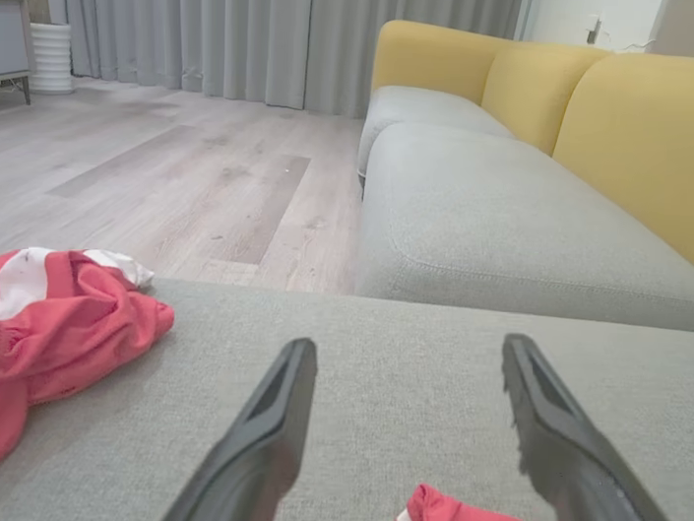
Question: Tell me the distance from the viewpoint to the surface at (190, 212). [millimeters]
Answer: 1625 millimeters.

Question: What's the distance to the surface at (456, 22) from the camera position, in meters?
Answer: 3.481 meters.

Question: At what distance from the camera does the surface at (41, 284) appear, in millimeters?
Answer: 328 millimeters.

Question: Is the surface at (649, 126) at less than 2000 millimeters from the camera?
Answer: Yes.

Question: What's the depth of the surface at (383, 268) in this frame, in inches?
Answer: 27.9 inches.

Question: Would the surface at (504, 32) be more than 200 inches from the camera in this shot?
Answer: No.

